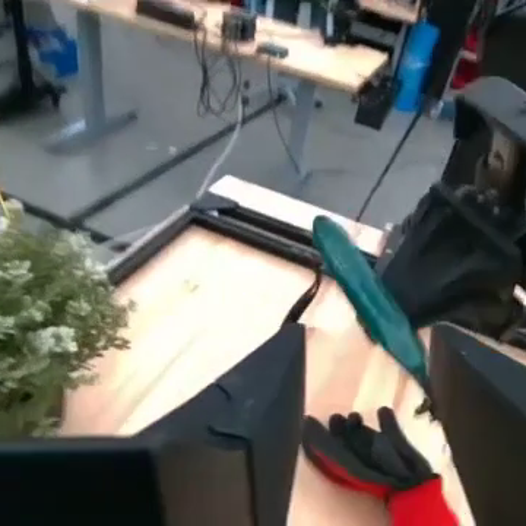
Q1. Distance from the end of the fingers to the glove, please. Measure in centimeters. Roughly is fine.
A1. 39 cm.

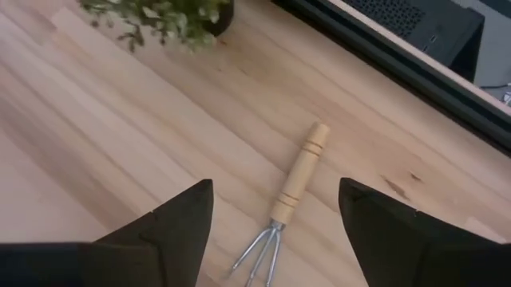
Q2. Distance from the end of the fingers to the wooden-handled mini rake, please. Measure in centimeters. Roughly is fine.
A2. 13 cm.

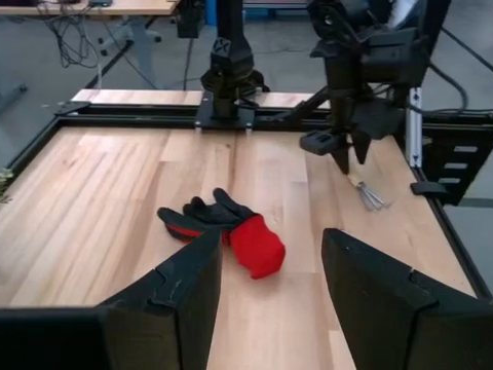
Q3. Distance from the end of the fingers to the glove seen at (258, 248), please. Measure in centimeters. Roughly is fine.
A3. 32 cm.

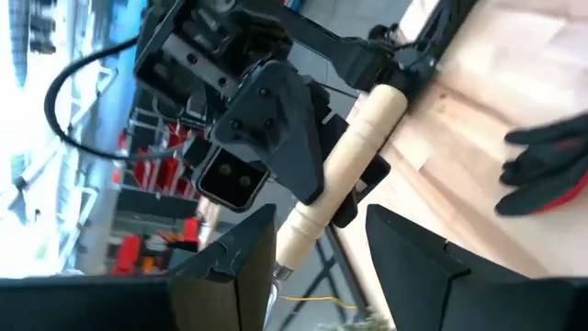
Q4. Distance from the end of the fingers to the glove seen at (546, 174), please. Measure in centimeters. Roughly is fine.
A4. 34 cm.

